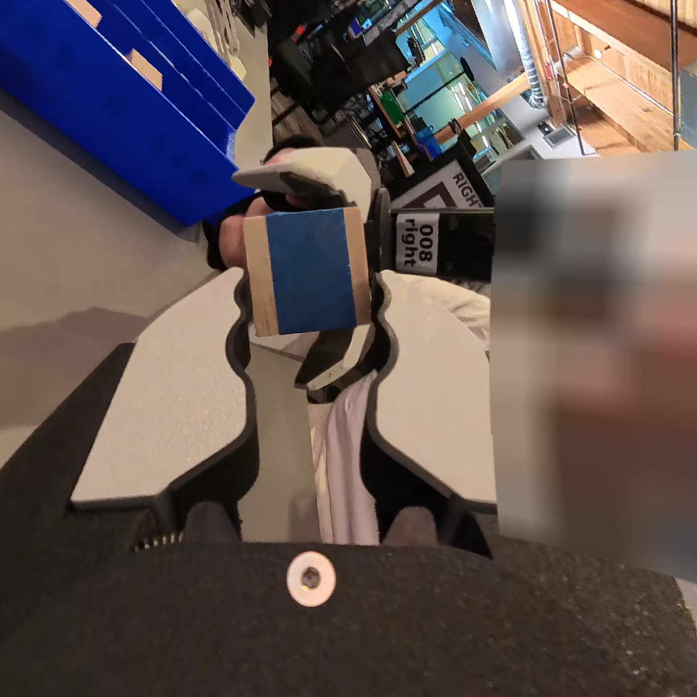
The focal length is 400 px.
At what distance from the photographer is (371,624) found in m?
0.05

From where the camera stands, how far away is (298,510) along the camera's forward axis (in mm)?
411

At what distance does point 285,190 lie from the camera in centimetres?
16.9

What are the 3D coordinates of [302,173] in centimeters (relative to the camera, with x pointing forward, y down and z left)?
(13.3, -6.2, 1.7)

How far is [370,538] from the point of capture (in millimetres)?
436

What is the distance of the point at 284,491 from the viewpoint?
15.97 inches

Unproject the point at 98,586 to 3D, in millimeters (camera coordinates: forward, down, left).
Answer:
(50, 28, 30)

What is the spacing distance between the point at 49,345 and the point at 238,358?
0.754ft

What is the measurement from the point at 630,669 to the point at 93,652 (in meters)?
0.06

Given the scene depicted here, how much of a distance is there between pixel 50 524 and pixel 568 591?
72mm

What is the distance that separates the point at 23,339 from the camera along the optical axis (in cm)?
23.8

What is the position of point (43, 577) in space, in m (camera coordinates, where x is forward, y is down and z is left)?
(0.053, 0.029, 0.040)

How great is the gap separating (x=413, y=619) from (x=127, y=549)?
39 millimetres

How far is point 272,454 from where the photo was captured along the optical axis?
41.1 centimetres

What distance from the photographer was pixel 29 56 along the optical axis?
0.26 m

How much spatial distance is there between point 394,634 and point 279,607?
0.01 metres

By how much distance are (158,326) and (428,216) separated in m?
0.20

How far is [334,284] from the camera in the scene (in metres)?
0.13
